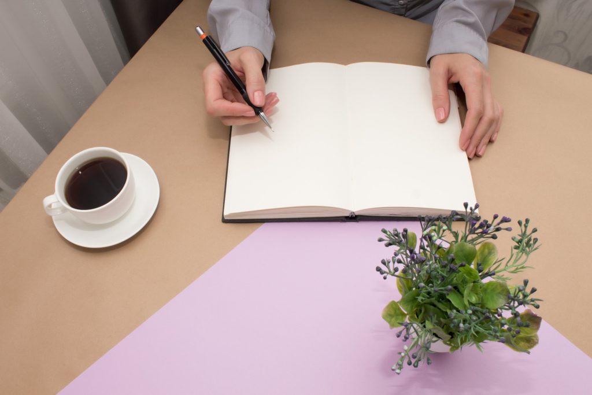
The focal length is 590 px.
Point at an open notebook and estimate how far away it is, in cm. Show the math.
Pixel: (347, 148)
Opposite edges: (228, 161), (459, 136)
Span in pixels = √((459 − 228)² + (161 − 136)²) = 232 px
Physical span ≈ 29.1 cm
Depth = focal length × physical span / span in pixels = 590 × 29.1 / 232 = 74.0 cm
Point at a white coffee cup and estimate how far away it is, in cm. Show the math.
Pixel: (97, 212)
Opposite edges: (43, 199), (133, 181)
Span in pixels = √((133 − 43)² + (199 − 181)²) = 92 px
Physical span ≈ 10.7 cm
Depth = focal length × physical span / span in pixels = 590 × 10.7 / 92 = 68.6 cm
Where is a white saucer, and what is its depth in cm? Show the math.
Pixel: (124, 222)
Opposite edges: (74, 243), (157, 183)
Span in pixels = √((157 − 74)² + (243 − 183)²) = 102 px
Physical span ≈ 12.5 cm
Depth = focal length × physical span / span in pixels = 590 × 12.5 / 102 = 72.3 cm
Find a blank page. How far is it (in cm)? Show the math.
Pixel: (293, 145)
Opposite edges: (262, 209), (335, 65)
Span in pixels = √((335 − 262)² + (209 − 65)²) = 161 px
Physical span ≈ 20.4 cm
Depth = focal length × physical span / span in pixels = 590 × 20.4 / 161 = 74.8 cm
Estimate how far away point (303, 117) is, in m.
0.77
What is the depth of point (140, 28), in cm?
101.5
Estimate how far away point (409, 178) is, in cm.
71.6
